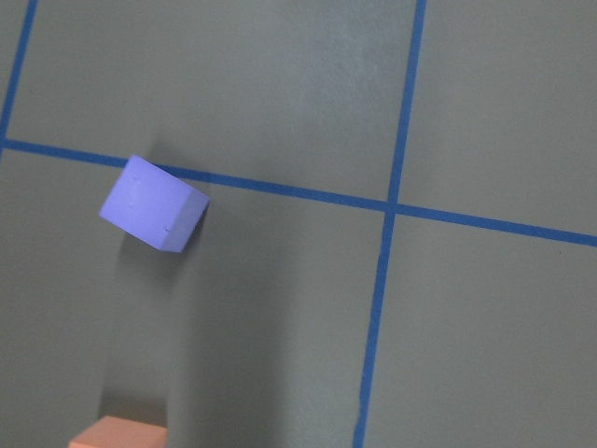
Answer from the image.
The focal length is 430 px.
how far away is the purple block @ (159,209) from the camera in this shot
I'd estimate 369 millimeters.
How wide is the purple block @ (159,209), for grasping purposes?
I'd estimate 81 millimeters.
